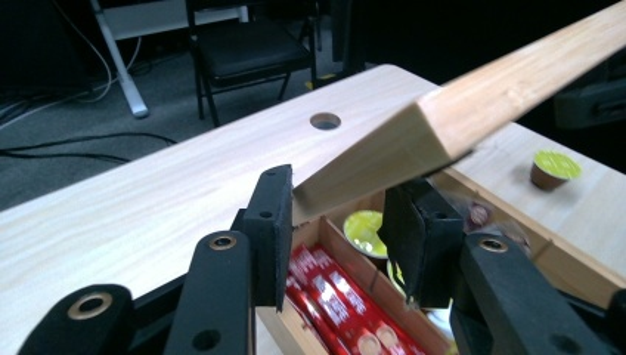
Depth-wise, the point at column 201, row 234 or the point at column 344, row 119: which comes first?
The point at column 201, row 234
The point at column 294, row 18 — depth?
~101.1 in
I want to know how far the point at column 462, row 40 is from the camera.
~43.6 in
Distance of the point at column 45, row 98 from the lens?
~66.7 in
